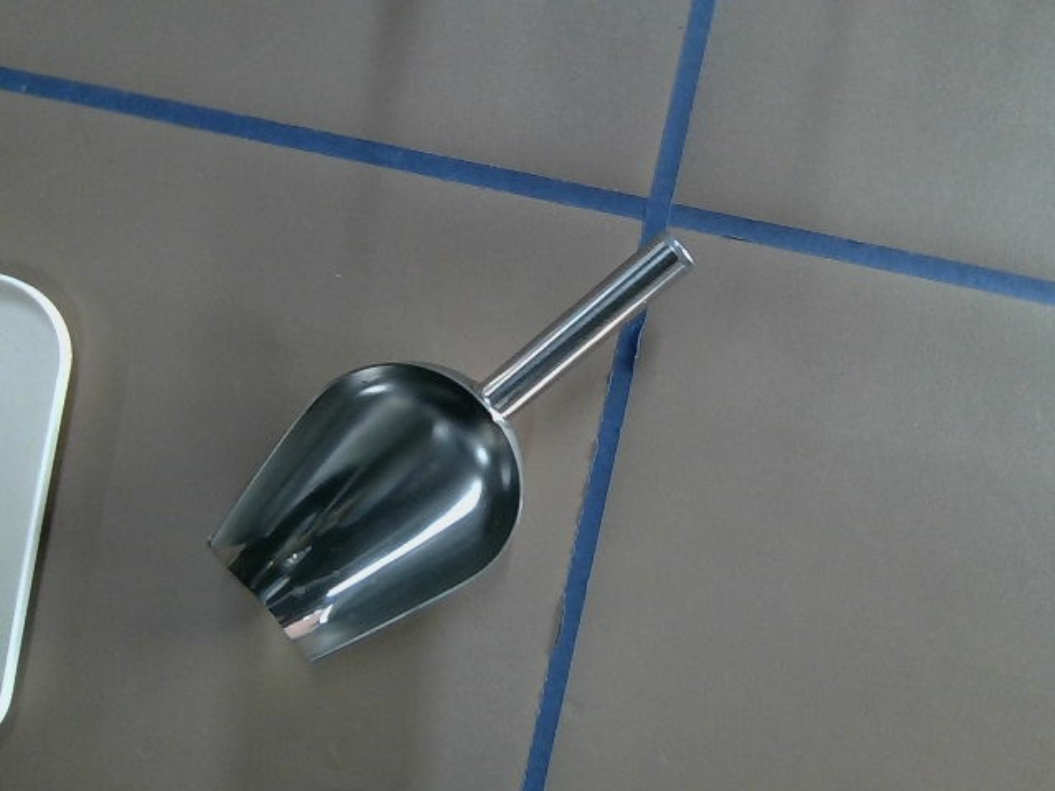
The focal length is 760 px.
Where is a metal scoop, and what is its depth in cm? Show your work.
Position in the image: (371, 511)
Edges: (271, 613), (616, 269)
Size in pixels = √((616 − 271)² + (613 − 269)²) = 487 px
Real size ≈ 21.3 cm
Distance from the camera = focal length × real size ÷ size in pixels = 760 × 21.3 ÷ 487 = 33.2 cm
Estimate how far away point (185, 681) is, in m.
0.352
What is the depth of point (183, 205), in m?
0.341
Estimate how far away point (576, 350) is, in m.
0.293
